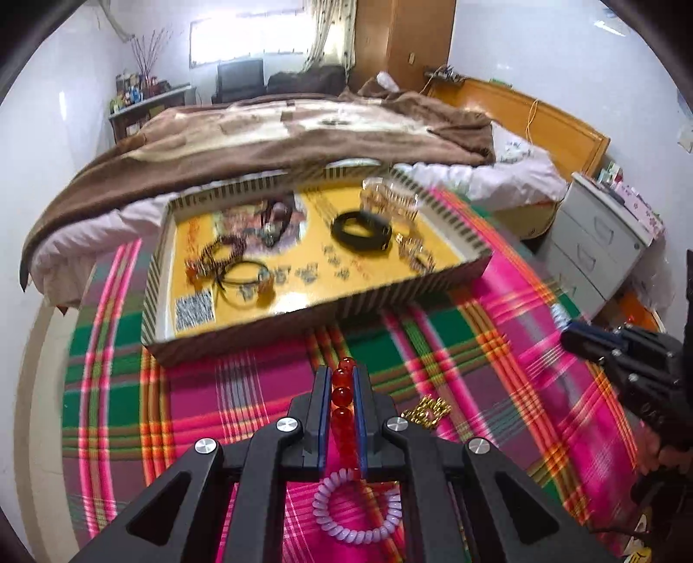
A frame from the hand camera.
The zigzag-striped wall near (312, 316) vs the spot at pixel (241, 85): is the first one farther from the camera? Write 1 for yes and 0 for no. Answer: 0
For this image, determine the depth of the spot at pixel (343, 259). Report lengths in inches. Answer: Roughly 10 in.
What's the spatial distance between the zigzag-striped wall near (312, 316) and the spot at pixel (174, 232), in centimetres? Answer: The distance is about 23 cm.
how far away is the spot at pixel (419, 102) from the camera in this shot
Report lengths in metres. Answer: Depth: 1.20 m.
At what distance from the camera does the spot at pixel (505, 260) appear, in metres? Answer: It's roughly 0.29 m from the lens.
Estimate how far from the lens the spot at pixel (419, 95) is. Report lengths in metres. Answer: Close to 1.24 m.
